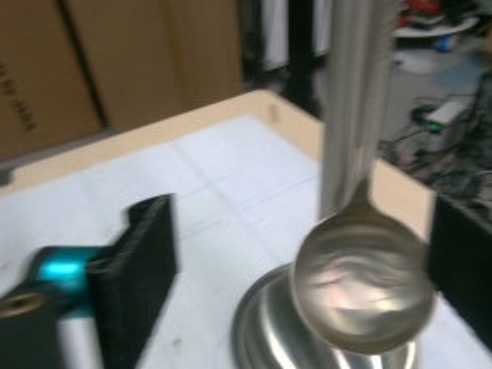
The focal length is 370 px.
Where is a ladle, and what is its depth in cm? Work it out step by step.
Pixel: (363, 286)
Opposite edges: (313, 229), (417, 333)
Size in pixels = √((417 − 313)² + (333 − 229)²) = 147 px
True size ≈ 6.9 cm
Depth = focal length × true size / size in pixels = 370 × 6.9 / 147 = 17.4 cm
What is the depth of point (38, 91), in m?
1.61
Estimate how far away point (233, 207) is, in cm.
42.3
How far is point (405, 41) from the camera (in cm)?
280.3
